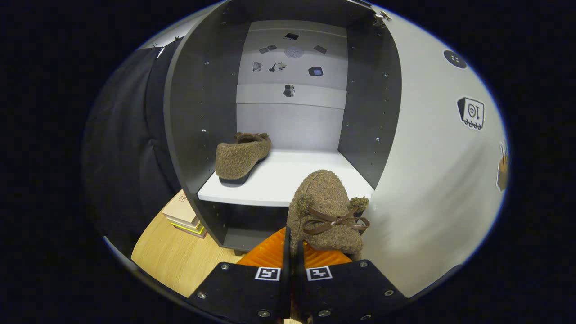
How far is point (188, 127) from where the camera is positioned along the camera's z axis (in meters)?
0.195

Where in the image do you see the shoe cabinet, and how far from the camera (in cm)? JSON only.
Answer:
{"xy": [189, 112], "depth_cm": 18.7}

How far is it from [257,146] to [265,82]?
0.889 feet

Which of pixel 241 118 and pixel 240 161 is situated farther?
pixel 241 118

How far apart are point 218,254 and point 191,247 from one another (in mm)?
113

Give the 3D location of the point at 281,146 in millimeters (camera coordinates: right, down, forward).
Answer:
(-36, -85, 492)

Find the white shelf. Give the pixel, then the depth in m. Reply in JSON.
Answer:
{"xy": [292, 176], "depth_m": 0.302}

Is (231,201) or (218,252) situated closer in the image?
(231,201)

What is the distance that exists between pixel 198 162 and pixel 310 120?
0.354 metres

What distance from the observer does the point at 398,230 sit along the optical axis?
14.8cm

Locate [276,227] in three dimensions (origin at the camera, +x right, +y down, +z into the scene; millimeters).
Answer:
(-43, 193, 380)

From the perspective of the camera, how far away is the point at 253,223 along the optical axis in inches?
15.33

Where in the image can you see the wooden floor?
[180, 256]

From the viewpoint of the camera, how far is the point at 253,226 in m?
0.380

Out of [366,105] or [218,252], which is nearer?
[366,105]

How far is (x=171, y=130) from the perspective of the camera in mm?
155

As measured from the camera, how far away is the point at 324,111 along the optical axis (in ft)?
1.423

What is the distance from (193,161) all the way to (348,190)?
0.959ft

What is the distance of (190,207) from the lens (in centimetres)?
41.8

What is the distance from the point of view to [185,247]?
352 mm
